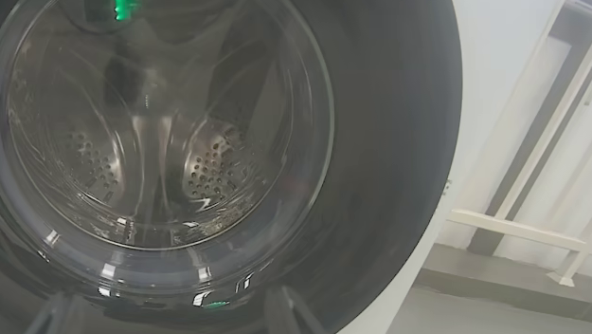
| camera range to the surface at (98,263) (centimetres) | 42.9 |
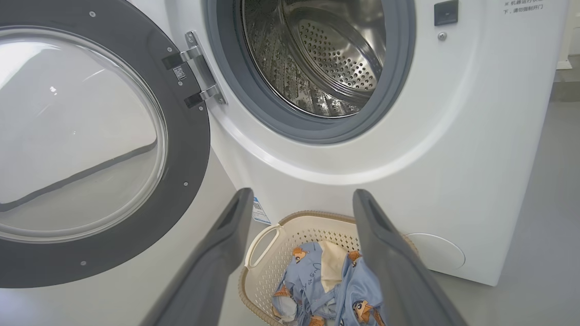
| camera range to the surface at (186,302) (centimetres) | 6.0 |
